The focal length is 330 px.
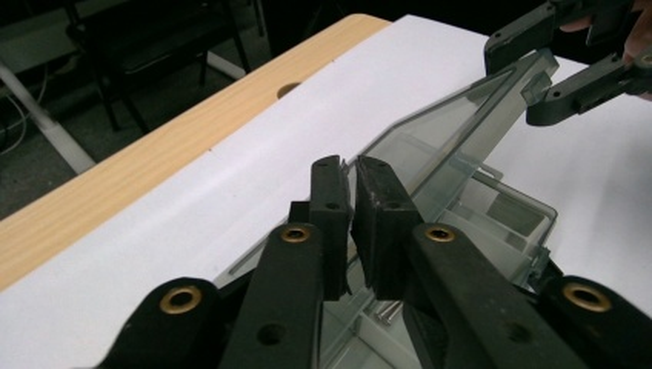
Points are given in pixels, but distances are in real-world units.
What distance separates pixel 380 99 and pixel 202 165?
0.683 ft

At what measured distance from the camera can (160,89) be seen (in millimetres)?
1530

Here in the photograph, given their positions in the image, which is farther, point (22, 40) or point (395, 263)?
point (22, 40)

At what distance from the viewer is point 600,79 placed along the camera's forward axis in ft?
0.491

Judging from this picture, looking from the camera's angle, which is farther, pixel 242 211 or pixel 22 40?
pixel 22 40

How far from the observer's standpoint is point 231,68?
5.063ft

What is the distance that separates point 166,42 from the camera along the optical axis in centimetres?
94.8

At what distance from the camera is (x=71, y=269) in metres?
0.255

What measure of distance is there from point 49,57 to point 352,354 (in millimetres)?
1532

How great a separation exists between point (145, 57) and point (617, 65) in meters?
1.034

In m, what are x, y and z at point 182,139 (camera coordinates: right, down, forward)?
(-0.162, -0.051, 0.379)

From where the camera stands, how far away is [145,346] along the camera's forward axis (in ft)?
0.152

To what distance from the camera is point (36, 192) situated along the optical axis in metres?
1.135

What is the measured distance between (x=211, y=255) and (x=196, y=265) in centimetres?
1.3

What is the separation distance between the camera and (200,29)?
994 millimetres

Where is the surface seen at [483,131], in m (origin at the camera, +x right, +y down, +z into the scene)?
(0.066, -0.022, 0.137)

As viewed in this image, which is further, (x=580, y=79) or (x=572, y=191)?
(x=572, y=191)
